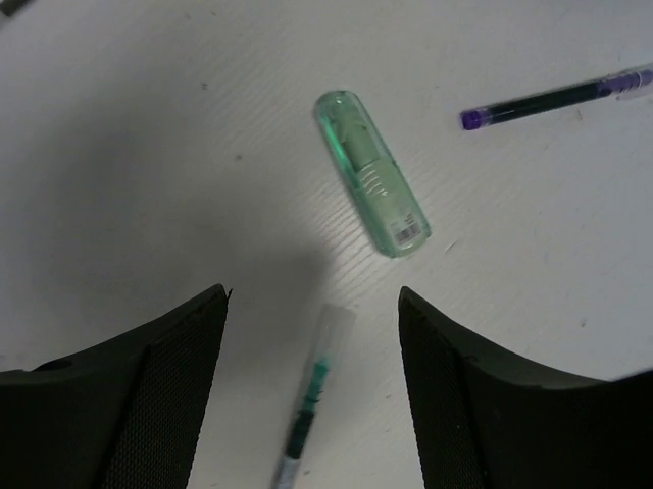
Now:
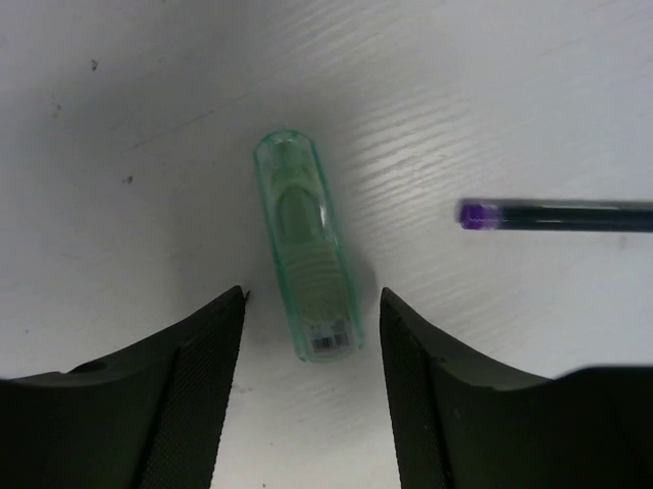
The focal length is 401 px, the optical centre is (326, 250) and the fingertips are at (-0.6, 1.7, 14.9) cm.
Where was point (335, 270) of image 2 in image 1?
[395, 178]
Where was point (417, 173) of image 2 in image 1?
[426, 103]
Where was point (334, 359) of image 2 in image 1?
[414, 247]
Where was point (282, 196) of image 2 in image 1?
[346, 134]
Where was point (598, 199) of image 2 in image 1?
[548, 89]
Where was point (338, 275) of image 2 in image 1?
[398, 181]
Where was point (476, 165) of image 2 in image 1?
[462, 87]
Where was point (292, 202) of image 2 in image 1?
[353, 136]
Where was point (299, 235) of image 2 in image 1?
[364, 158]
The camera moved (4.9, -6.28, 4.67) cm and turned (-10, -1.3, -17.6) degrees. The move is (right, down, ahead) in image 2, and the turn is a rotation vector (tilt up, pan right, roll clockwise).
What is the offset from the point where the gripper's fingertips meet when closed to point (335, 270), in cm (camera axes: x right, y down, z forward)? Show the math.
Same point in image 1: (395, 178)
Lens distortion: small
With the camera's turn undone = (395, 178) rotated by (10, 1.3, 17.6) degrees = (438, 131)
Parallax in y = 131 - 270 = -139 px
Pixels from centre = 131 - 250 = -119 px
Depth = (focal length · move down - pixels from centre · move ahead) / parallax = (401 · (-6.28) - (-119) · 4.67) / (-139) = (-2518.28 - (-555.73)) / (-139) = -1962.55 / (-139) = 14.1 cm
Right of the camera = (x - centre x) · depth / focal length = (335 - 326) · 14.1 / 401 = 0.3 cm
Down from the camera = (y - centre y) · depth / focal length = (270 - 250) · 14.1 / 401 = 0.7 cm
Offset = (right, down, depth) - fingertips = (0.3, 0.7, 14.1) - (-0.6, 1.7, 14.9) = (0.9, -1.0, -0.8) cm
Is that point where the fingertips would close? maybe
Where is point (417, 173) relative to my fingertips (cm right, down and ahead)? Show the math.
Same point in image 1: (426, 103)
Lens distortion: small
With the camera's turn undone = (426, 103) rotated by (10, 1.3, 17.6) degrees = (498, 60)
Parallax in y = 60 - 173 = -113 px
Pixels from centre = 60 - 250 = -190 px
Depth = (focal length · move down - pixels from centre · move ahead) / parallax = (401 · (-6.28) - (-190) · 4.67) / (-113) = (-2518.28 - (-887.3)) / (-113) = -1630.98 / (-113) = 14.4 cm
Right of the camera = (x - centre x) · depth / focal length = (417 - 326) · 14.4 / 401 = 3.3 cm
Down from the camera = (y - centre y) · depth / focal length = (173 - 250) · 14.4 / 401 = -2.8 cm
Offset = (right, down, depth) - fingertips = (3.3, -2.8, 14.4) - (-0.6, 1.7, 14.9) = (3.9, -4.5, -0.5) cm
Is that point where the fingertips would close? no
